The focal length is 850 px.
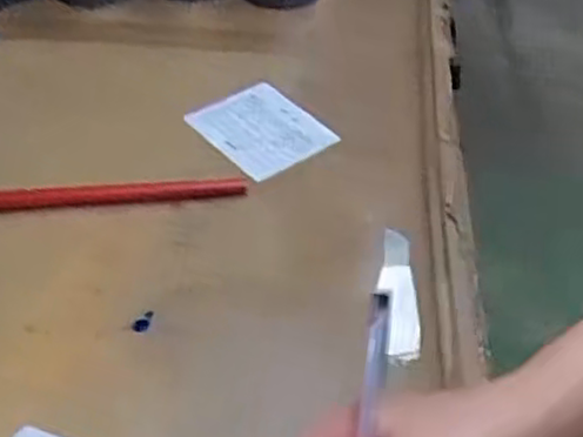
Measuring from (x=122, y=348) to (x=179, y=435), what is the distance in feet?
0.263

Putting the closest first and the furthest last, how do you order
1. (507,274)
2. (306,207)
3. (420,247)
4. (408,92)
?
(420,247), (306,207), (408,92), (507,274)

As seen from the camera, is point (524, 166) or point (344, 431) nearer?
point (344, 431)

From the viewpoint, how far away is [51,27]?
86.9 cm

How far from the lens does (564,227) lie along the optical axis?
5.907 ft

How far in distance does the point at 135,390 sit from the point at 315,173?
24.4cm

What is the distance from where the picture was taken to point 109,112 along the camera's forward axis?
79.5 cm

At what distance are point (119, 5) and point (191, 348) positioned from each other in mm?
471

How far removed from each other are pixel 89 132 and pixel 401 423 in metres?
0.525

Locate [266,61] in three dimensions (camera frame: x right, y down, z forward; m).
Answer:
(-0.024, -0.152, 0.823)

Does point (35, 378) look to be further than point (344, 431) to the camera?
Yes

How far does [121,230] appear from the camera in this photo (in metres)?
0.628

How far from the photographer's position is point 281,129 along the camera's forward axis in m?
0.729

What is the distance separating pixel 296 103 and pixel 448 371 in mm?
310

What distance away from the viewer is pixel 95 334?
56.2cm

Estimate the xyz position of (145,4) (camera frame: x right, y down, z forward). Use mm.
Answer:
(-151, -222, 886)

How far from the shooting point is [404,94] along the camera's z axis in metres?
0.761

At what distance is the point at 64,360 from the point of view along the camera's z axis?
1.796ft

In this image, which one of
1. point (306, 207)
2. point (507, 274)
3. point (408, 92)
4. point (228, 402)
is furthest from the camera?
point (507, 274)

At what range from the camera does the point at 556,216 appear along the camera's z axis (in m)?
1.824

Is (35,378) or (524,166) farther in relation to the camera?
(524,166)

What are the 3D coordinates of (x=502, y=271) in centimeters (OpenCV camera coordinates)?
(42.8, 10.9, 169.9)
